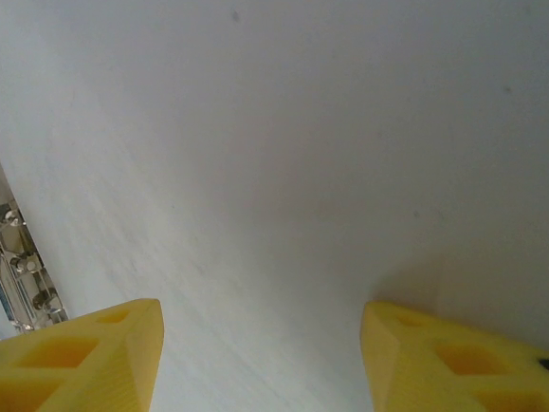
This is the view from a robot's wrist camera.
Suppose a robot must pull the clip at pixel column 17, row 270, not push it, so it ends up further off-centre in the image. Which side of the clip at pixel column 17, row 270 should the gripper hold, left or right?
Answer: Left
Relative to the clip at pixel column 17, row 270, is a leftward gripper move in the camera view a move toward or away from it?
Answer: Toward
